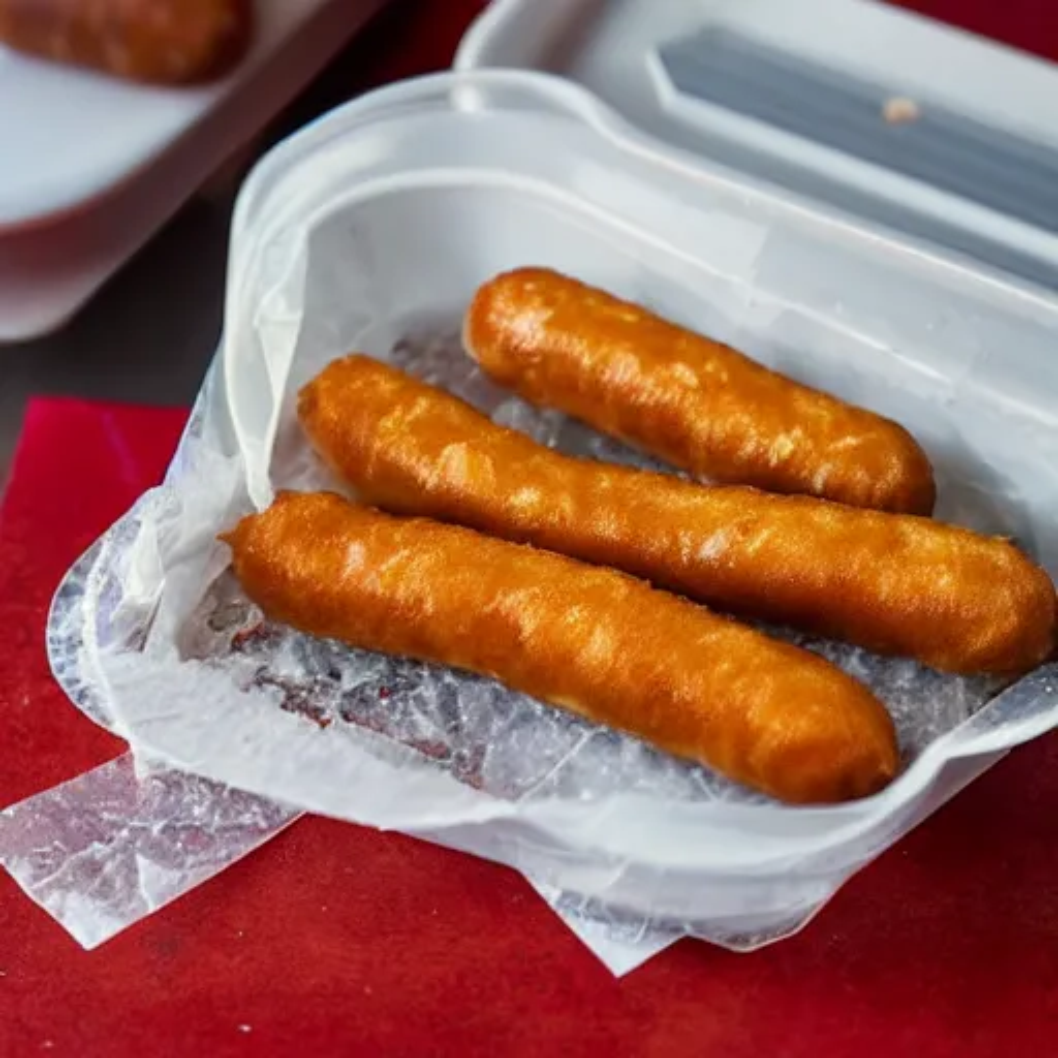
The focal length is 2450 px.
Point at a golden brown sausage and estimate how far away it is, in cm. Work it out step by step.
Position in the image: (567, 643)
Endpoints: (238, 525), (895, 755)
Size in pixels = sqrt((895 - 238)**2 + (755 - 525)**2) = 696 px
True size ~ 12.5 cm
Depth = focal length * true size / size in pixels = 2450 * 12.5 / 696 = 44.0 cm
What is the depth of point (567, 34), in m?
0.58
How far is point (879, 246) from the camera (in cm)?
49.5
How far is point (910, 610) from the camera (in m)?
0.44
